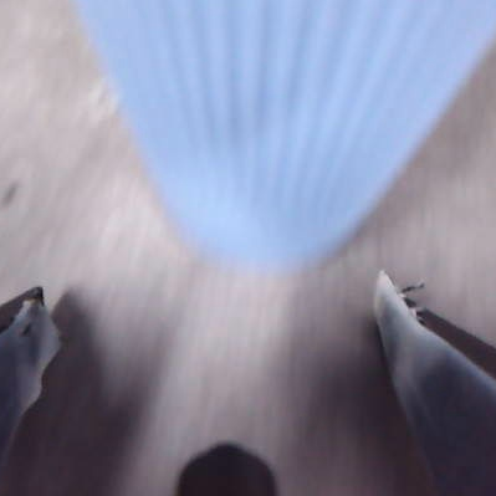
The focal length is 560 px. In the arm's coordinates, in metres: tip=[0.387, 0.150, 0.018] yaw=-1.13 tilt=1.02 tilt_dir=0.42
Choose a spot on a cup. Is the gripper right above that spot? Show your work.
Cup: pixel (306, 60)
Where the gripper would land: (217, 303)
Gap right in the picture: about 0.008 m
Gap up in the picture: about -0.006 m (as if seen from straight overhead; perspective puts the point's pixel above the landing spot)
Picture right, in the arm's axes = (cos(yaw), sin(yaw)) = (cos(-1.13), sin(-1.13)) = (0.427, -0.904)
Picture up, in the arm's axes = (-sin(yaw), cos(yaw)) = (0.904, 0.427)
Move = gap right * picture right + gap up * picture up = 0.008 * (0.427, -0.904) + (-0.006) * (0.904, 0.427) = (-0.002, -0.010) m
Goal = tip + move = (0.387, 0.150) + (-0.002, -0.010) = (0.385, 0.140) m
Distance to move = sqrt((-0.002)^2 + (-0.010)^2) = 0.010 m
Lined up (within 0.02 m)? 0.010 < 0.02, so yes
